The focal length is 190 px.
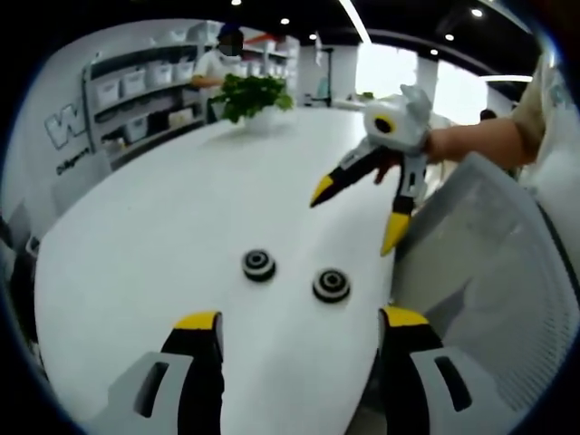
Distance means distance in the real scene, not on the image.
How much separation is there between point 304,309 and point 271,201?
0.221 m

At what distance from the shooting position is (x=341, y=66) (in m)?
3.684

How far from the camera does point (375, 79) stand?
3540mm

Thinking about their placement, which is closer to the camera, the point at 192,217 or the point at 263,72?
the point at 192,217

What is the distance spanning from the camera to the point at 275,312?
0.658 feet

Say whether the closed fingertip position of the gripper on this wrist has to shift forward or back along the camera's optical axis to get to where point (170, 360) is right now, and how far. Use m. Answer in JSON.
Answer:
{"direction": "back", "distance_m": 0.066}

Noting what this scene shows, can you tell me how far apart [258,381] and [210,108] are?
68.82 inches

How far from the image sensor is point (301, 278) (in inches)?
9.29

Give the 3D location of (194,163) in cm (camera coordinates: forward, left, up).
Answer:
(54.8, 33.4, 19.3)

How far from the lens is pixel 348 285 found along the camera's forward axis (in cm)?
20.8

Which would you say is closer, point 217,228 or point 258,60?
point 217,228

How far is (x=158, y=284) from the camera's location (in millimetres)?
216

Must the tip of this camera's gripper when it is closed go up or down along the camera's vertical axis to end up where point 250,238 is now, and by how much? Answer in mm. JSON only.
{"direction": "up", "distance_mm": 34}

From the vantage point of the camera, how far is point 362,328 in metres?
0.181

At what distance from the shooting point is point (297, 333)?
0.181 meters

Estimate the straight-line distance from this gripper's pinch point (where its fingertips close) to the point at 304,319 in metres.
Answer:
0.092

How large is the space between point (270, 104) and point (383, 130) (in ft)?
2.251

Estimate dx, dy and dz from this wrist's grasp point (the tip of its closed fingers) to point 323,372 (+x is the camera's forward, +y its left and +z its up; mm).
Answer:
(31, -24, -89)

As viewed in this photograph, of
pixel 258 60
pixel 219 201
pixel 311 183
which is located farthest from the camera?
pixel 258 60

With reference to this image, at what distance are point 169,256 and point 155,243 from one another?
58mm

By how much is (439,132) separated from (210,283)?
38.1 centimetres

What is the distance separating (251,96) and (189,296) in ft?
2.459

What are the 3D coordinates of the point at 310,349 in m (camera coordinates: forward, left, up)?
(0.166, -0.014, -0.130)

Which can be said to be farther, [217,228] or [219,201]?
[219,201]

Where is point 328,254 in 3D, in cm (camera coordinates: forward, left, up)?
(26.6, -4.5, -4.4)

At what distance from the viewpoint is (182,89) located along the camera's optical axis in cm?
185.8

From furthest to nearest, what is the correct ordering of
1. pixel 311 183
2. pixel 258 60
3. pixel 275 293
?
pixel 258 60 → pixel 311 183 → pixel 275 293
